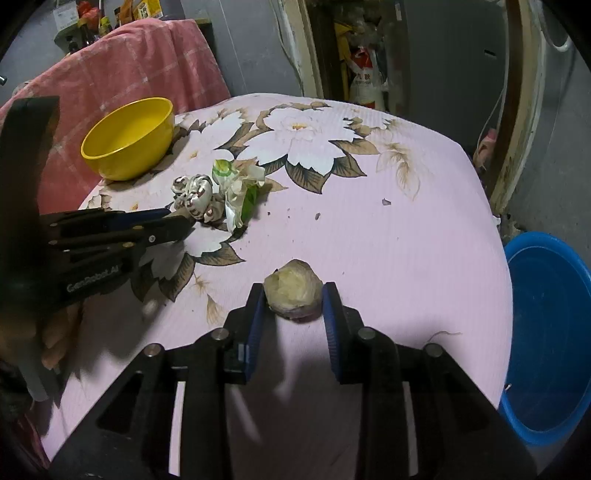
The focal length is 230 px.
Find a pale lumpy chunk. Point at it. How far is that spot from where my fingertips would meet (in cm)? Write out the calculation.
Where the fingertips would meet: at (292, 297), depth ≈ 12.9 cm
Pale lumpy chunk: at (294, 292), depth ≈ 10.8 cm
Forward = object depth − fingertip depth = 10.8 − 12.9 = -2.1 cm
Right of the fingertips ≈ 0.0 cm
Down from the fingertips ≈ -0.9 cm
Straight-line distance = √(forward² + right² + down²) = √((-2.1)² + 0.0² + (-0.9)²) = 2.3 cm
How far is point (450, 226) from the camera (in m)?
0.126
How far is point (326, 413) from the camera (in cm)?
7.9
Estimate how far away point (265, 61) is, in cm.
48.9
